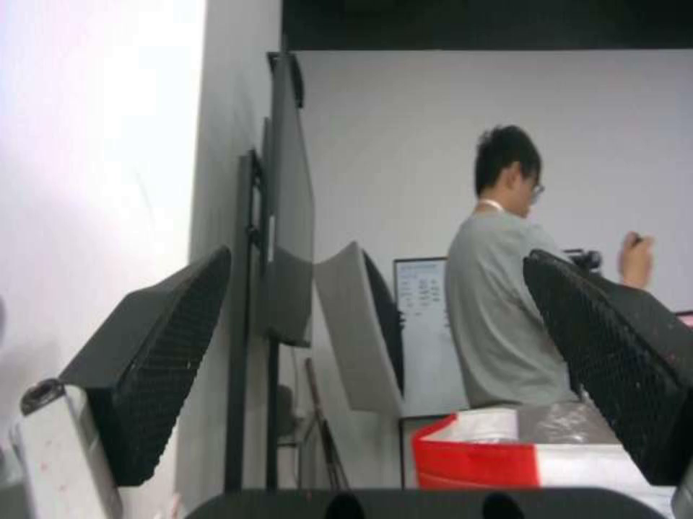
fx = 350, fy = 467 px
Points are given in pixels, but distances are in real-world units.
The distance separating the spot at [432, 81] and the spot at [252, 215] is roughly 285.4 centimeters.
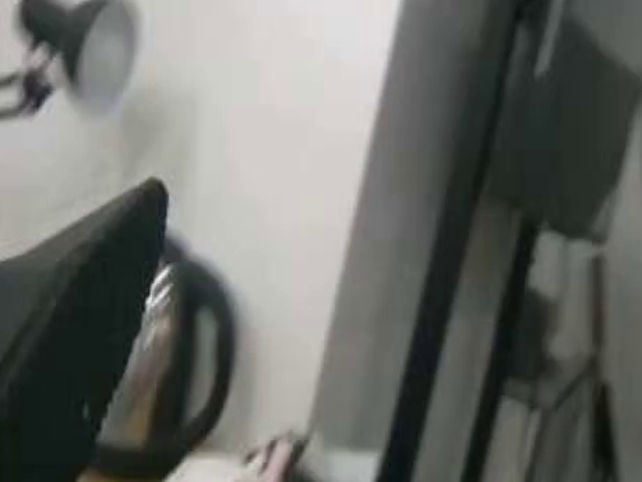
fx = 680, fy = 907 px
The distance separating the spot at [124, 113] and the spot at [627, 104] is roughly 97.5 centimeters.
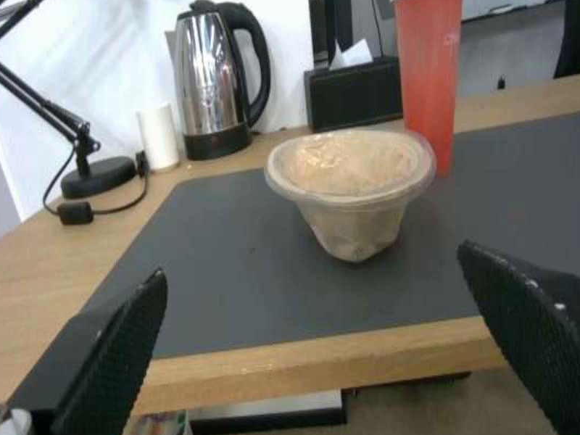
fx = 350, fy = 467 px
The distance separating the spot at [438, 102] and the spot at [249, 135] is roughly 46.3 centimeters.
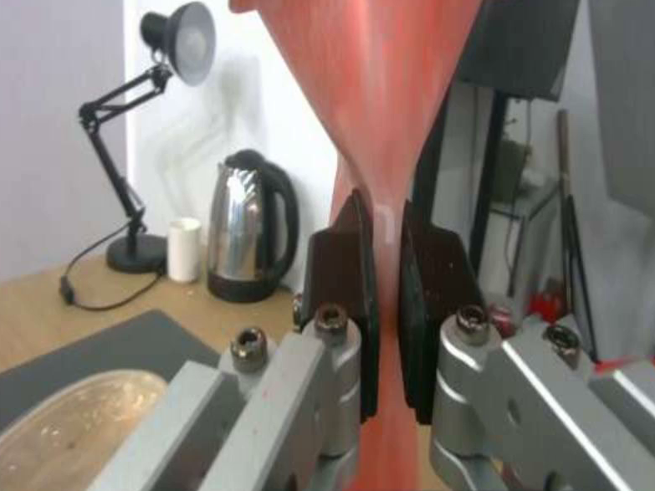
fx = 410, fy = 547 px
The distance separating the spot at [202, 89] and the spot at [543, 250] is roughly 234.0 centimeters.
